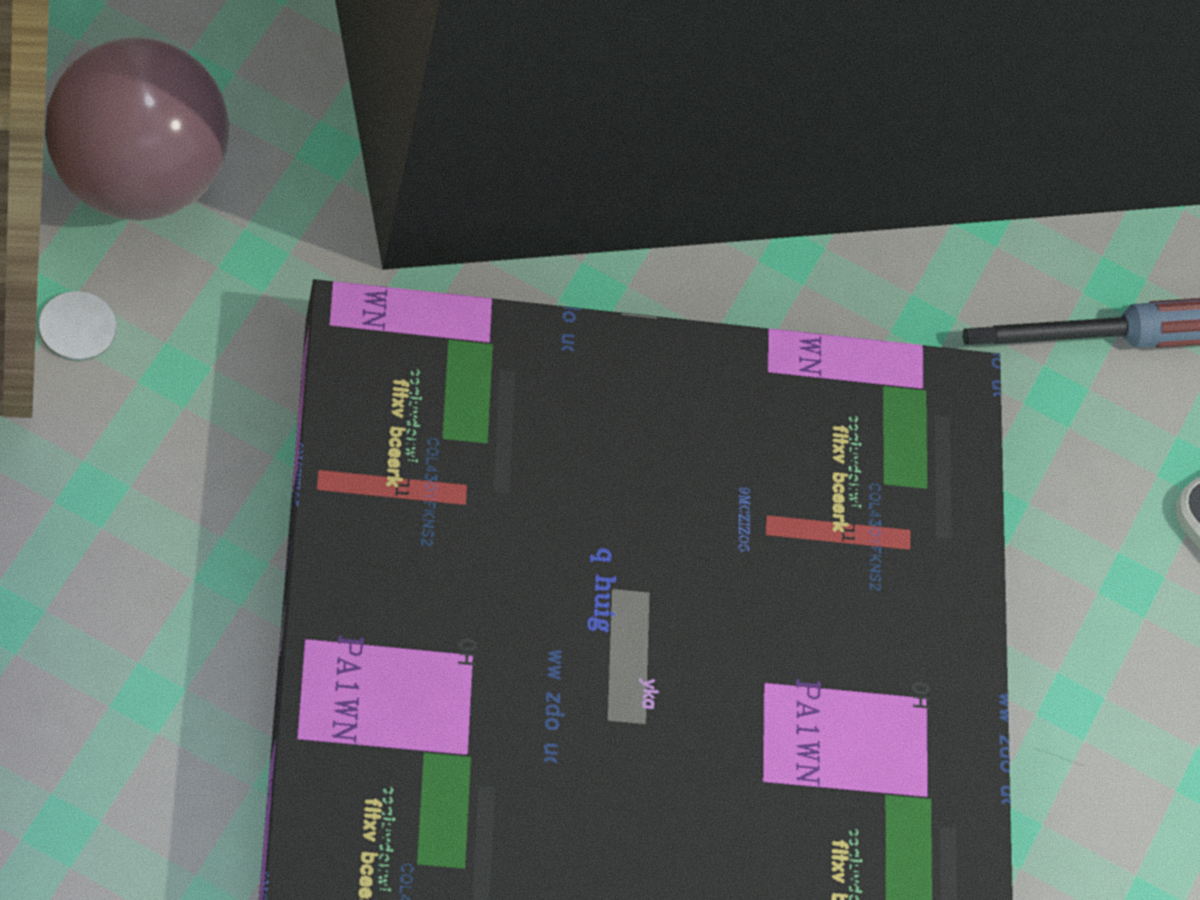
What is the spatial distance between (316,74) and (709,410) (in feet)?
0.59

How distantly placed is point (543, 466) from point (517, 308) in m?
0.06

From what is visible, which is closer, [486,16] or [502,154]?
[486,16]

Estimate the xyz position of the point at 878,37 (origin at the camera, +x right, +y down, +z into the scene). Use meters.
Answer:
(0.082, -0.122, 1.042)

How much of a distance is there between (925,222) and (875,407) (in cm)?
8.9

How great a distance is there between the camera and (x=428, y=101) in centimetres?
102.9

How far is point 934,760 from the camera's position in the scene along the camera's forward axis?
1040 millimetres

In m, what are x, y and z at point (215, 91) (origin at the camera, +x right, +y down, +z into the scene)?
(-0.118, -0.110, 1.083)

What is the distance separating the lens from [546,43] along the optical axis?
1012 mm

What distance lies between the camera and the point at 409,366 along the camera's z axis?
1.07m

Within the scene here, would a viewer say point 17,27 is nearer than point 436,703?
Yes

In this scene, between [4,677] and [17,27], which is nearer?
[17,27]

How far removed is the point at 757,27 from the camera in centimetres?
102.5

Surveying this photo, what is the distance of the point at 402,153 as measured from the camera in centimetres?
106.1

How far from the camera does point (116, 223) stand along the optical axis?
110.8 centimetres

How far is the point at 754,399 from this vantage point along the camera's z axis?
1086mm

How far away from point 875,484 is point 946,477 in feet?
0.07
